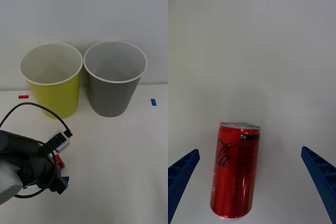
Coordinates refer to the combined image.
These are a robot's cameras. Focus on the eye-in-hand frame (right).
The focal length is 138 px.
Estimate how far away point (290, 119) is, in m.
0.19
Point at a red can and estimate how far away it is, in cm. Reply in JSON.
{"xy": [235, 171], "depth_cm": 15.2}
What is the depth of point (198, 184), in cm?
20.0
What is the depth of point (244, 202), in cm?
15.5
